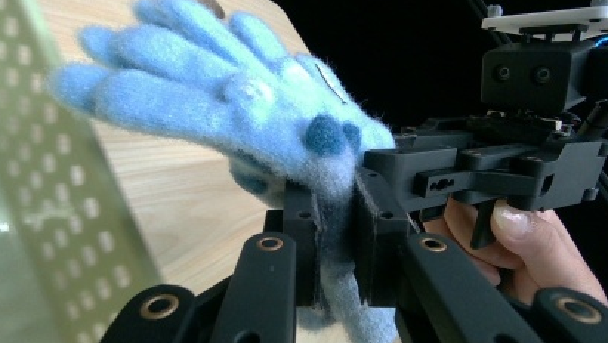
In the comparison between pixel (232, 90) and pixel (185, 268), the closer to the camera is pixel (232, 90).
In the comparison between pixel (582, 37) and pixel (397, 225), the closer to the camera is pixel (397, 225).
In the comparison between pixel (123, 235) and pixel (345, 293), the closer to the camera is pixel (345, 293).
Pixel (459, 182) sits 12.5 cm from the camera.
